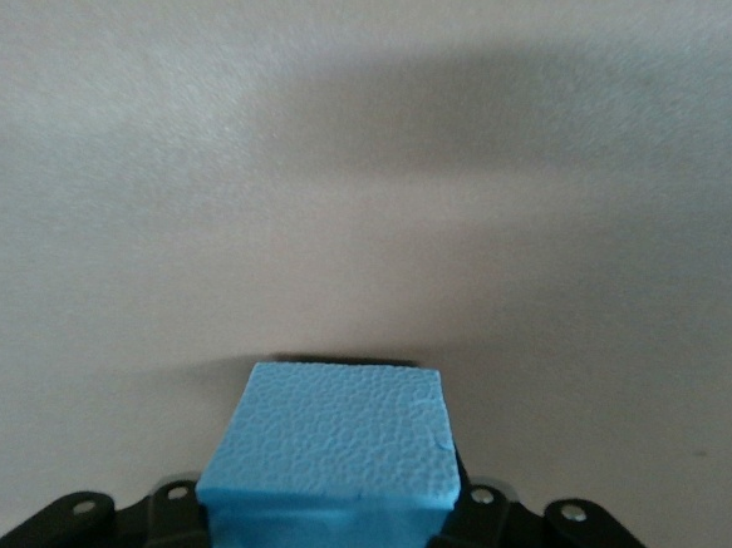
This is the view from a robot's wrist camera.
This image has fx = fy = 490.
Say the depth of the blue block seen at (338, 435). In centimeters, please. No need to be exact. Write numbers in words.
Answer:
twelve centimetres
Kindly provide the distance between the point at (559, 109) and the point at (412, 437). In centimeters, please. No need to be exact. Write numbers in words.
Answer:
ten centimetres
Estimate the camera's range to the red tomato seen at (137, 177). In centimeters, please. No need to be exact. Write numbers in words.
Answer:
no red tomato in this image
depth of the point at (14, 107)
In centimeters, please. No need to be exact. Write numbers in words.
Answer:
fourteen centimetres
